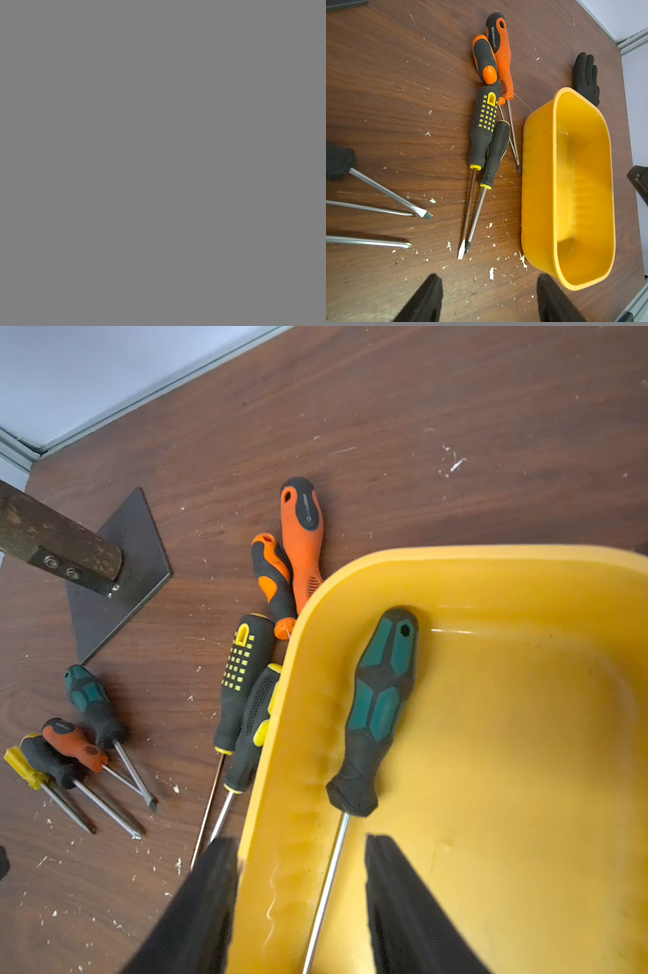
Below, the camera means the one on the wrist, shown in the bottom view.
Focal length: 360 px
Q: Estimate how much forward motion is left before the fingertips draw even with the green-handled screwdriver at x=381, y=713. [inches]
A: It's 3.7 inches.
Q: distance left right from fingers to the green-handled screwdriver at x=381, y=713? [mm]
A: Approximately 44 millimeters to the right.
